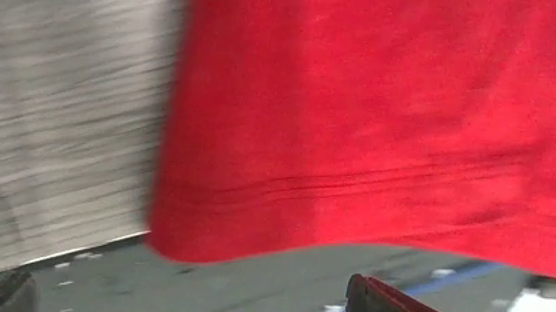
- Which way to the red fabric @ (410, 70) from the tool tip, left or right?
- right
- Given the gripper's current pointing direction, how far ahead of the fingertips is the red fabric @ (410, 70)?
- 5.6cm
